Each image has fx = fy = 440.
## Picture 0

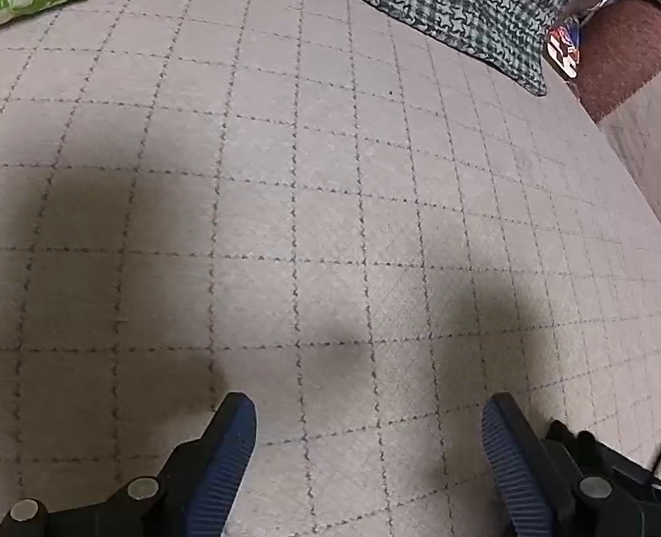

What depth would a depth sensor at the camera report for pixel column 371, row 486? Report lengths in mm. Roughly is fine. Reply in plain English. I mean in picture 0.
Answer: Looking through the camera, pixel column 371, row 486 is about 155 mm away.
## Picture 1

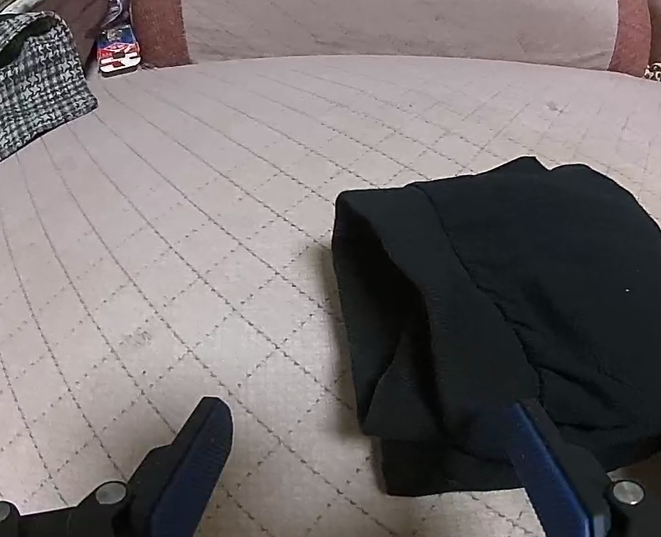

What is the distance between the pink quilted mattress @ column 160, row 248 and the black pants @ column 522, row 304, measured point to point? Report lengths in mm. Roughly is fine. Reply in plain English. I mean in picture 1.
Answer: In the real scene, the pink quilted mattress @ column 160, row 248 and the black pants @ column 522, row 304 are separated by 216 mm, point to point.
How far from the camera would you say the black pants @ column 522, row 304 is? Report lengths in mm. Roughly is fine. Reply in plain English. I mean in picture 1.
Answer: Along the camera's viewing axis, the black pants @ column 522, row 304 is 169 mm out.
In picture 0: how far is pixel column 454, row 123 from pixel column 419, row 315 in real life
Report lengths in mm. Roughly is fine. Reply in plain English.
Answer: Going straight from pixel column 419, row 315 to pixel column 454, row 123 covers 144 mm.
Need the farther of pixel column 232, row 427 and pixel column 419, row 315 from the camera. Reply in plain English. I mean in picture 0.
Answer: Of pixel column 232, row 427 and pixel column 419, row 315, the one with the larger depth is pixel column 419, row 315.
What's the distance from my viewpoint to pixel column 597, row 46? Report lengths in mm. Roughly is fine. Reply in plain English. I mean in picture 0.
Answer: Pixel column 597, row 46 is at a depth of 415 mm.
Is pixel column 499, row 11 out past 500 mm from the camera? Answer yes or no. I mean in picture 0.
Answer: No
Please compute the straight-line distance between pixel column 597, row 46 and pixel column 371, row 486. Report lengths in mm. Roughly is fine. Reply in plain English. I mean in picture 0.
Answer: The vector from pixel column 597, row 46 to pixel column 371, row 486 has a length of 543 mm.
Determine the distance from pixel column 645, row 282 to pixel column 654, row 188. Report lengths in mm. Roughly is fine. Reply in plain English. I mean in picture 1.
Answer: The segment joining pixel column 645, row 282 and pixel column 654, row 188 has a length of 209 mm.
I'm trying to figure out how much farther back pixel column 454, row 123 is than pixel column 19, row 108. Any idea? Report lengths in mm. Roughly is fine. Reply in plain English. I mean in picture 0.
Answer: How much farther pixel column 454, row 123 is than pixel column 19, row 108 from the camera: 130 mm.
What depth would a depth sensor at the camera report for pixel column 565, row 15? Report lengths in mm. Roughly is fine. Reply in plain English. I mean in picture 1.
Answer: The estimated depth of pixel column 565, row 15 from the camera is 481 mm.
